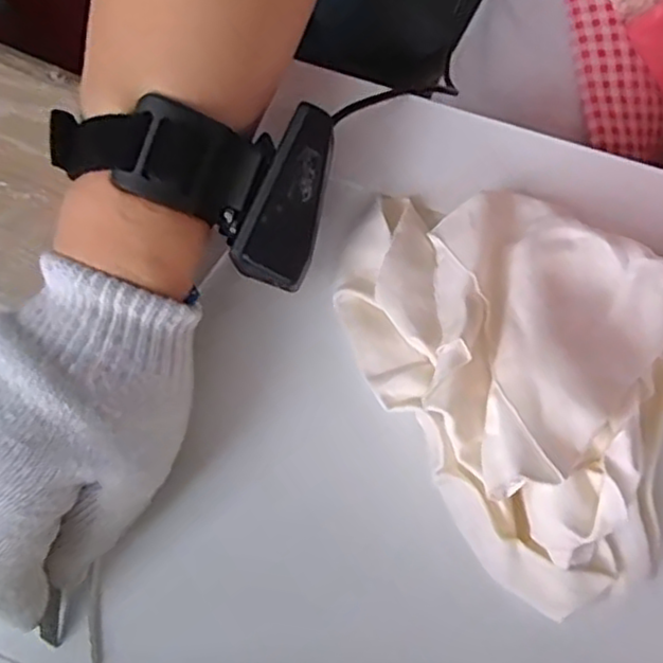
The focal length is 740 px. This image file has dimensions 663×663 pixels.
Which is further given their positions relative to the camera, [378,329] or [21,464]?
[378,329]

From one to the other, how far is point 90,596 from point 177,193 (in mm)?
171

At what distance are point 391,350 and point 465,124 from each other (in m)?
0.110

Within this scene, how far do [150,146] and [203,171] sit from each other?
2.1 cm

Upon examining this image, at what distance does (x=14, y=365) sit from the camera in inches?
10.31

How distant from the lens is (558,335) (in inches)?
10.34

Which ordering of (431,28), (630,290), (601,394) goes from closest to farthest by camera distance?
(601,394)
(630,290)
(431,28)

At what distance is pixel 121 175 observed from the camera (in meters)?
0.264

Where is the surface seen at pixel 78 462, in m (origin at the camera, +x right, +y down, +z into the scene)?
(-0.087, 0.045, 0.259)

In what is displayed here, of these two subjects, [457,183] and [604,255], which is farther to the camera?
[457,183]

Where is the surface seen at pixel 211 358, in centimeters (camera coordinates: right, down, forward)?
(-5.3, 1.2, 32.6)

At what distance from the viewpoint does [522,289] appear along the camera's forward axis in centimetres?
28.3

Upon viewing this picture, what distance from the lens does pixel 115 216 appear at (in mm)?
263

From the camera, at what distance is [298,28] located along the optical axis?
0.963 feet

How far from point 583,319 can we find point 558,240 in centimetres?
4.0

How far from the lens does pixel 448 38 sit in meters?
1.019

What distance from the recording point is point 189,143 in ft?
0.866

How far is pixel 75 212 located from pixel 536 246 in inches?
6.92

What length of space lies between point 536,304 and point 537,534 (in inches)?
3.33

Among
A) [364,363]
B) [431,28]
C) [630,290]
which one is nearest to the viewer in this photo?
[630,290]

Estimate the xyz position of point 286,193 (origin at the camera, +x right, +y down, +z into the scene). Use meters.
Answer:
(-0.017, -0.054, 0.288)

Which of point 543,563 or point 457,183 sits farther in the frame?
point 457,183

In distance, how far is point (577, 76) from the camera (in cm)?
41.1
